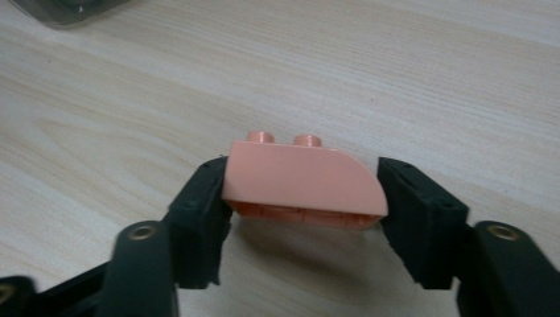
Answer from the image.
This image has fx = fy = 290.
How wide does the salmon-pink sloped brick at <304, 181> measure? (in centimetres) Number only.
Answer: 4.3
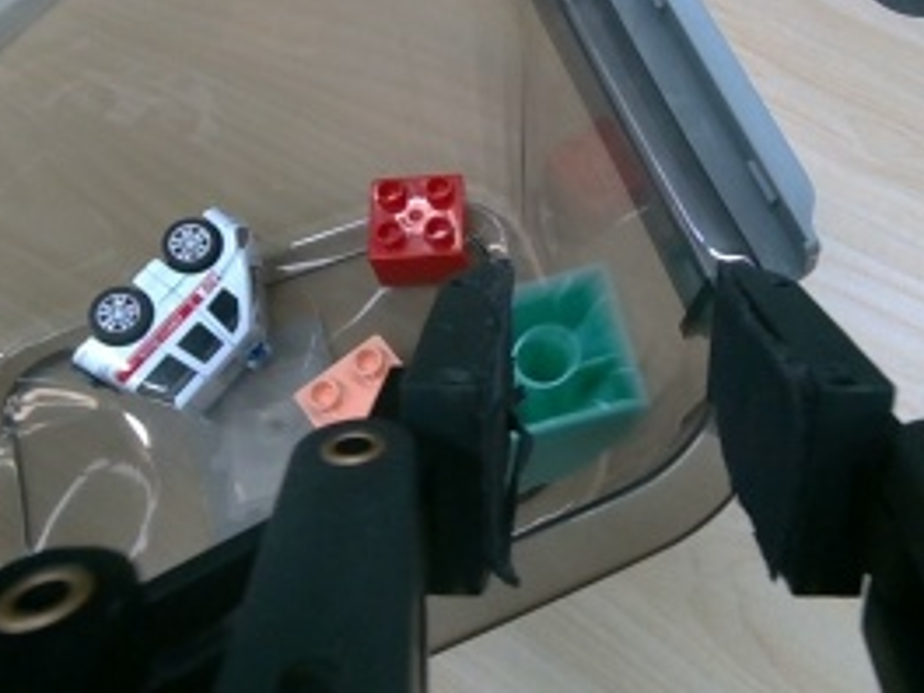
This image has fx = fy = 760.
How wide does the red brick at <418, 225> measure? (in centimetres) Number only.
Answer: 3.2
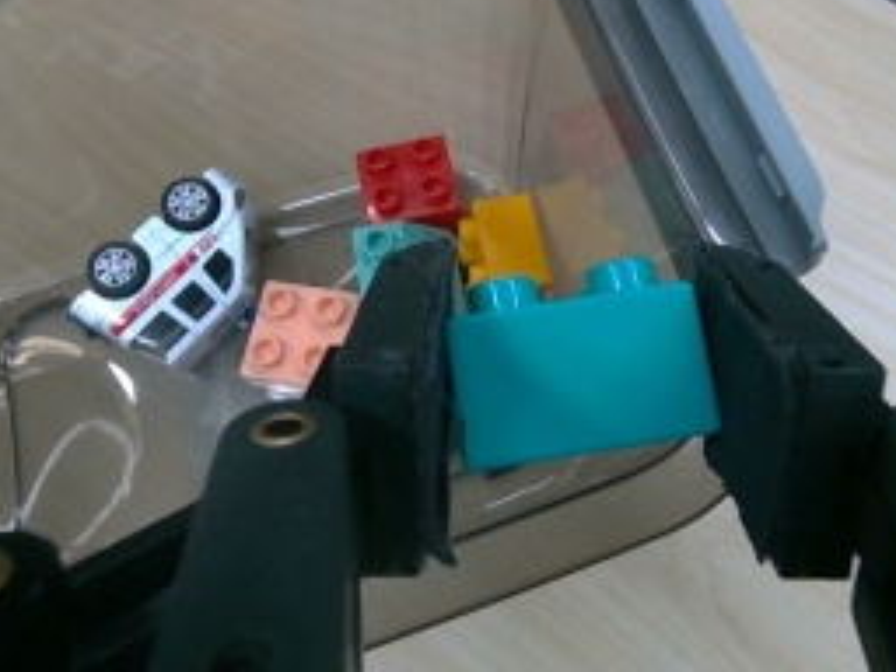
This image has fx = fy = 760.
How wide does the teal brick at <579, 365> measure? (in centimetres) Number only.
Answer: 1.8
